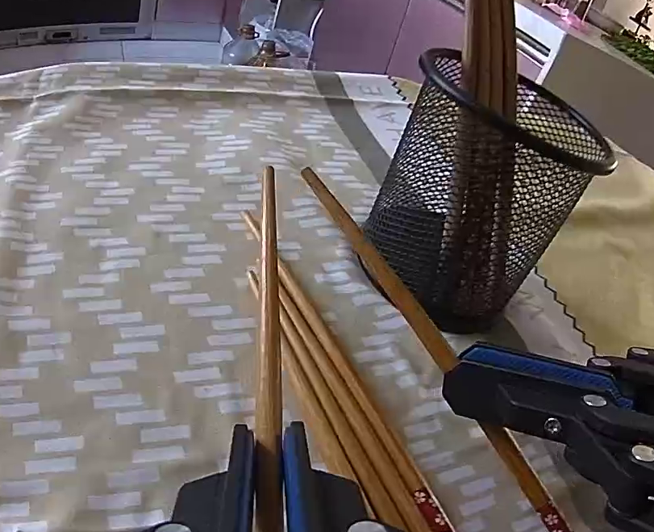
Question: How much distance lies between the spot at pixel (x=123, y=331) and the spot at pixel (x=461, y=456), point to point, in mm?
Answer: Approximately 131 millimetres

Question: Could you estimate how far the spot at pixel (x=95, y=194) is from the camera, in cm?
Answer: Approximately 21.1 centimetres

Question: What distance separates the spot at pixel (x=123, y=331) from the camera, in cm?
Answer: Approximately 16.4 centimetres

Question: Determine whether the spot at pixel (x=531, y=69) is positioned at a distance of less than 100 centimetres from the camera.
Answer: Yes

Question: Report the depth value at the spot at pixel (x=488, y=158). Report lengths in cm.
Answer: Approximately 16.4 centimetres

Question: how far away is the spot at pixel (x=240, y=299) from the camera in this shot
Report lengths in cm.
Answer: Approximately 19.2 centimetres

